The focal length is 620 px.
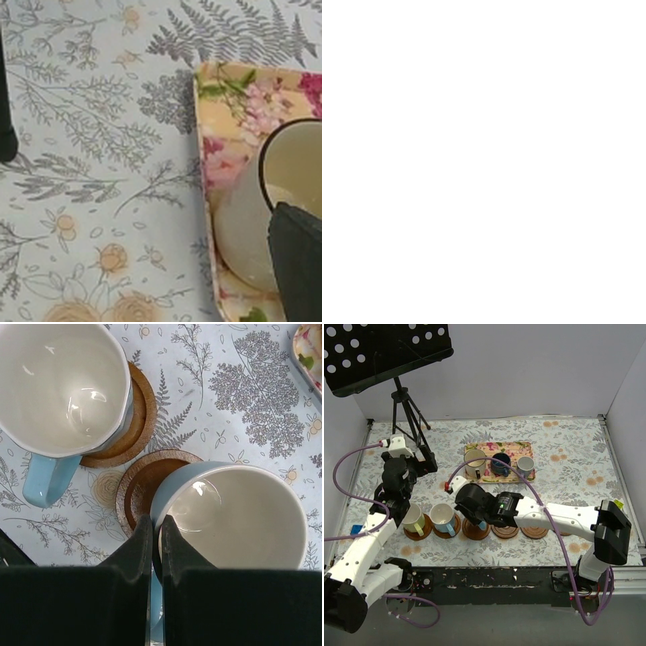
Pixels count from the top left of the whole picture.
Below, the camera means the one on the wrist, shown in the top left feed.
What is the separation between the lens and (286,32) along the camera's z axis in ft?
1.821

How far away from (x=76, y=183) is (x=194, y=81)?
12.4 cm

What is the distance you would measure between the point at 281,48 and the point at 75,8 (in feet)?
0.591

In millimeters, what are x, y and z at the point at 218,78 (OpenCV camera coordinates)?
(44, -65, 498)

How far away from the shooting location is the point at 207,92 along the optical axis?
1.610 feet

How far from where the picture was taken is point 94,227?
1.347 ft

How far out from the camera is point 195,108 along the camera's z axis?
0.464m

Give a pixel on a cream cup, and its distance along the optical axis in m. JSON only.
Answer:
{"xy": [306, 194], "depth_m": 0.449}

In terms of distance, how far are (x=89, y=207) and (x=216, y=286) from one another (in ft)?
0.318

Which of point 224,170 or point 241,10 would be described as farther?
point 241,10

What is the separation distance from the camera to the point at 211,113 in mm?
482

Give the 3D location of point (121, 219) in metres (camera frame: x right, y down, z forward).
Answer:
(-0.027, 0.039, 0.419)

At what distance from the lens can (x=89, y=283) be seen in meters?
0.391

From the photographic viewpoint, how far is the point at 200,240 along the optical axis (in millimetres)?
431

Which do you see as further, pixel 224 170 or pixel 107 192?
pixel 224 170

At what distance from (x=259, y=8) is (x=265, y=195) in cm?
25.6

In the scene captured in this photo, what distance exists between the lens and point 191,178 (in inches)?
17.80

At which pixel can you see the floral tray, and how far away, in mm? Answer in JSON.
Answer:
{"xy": [235, 99], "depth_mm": 496}
